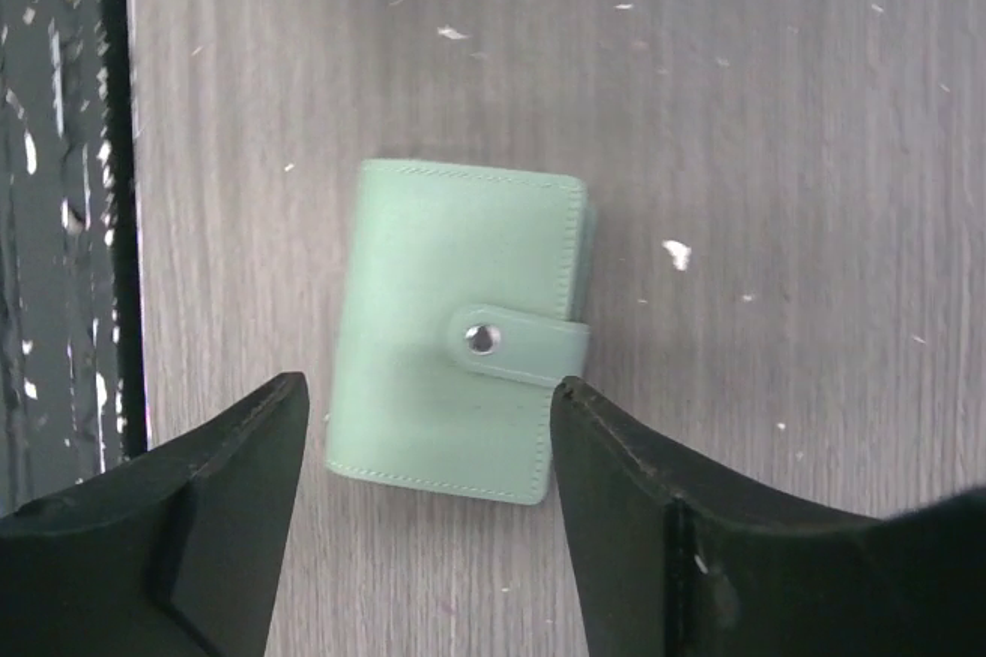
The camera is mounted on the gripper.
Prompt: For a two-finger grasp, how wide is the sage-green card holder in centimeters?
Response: 7.9 cm.

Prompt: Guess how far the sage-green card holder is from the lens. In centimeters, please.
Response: 20.6 cm.

